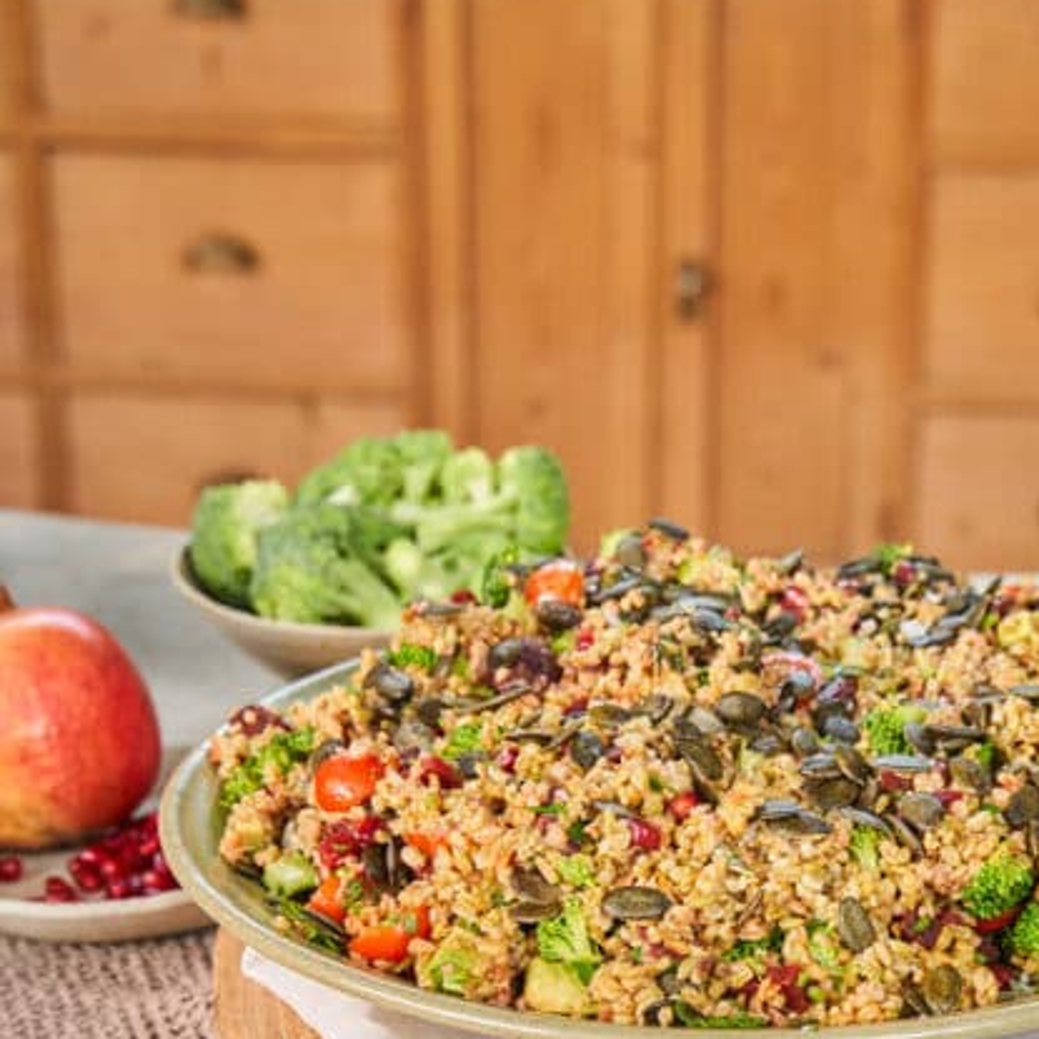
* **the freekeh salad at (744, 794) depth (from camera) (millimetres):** 1186
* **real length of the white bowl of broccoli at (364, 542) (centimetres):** 16.9
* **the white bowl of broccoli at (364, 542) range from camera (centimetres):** 154.4
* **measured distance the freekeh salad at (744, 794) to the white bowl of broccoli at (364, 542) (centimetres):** 40.9
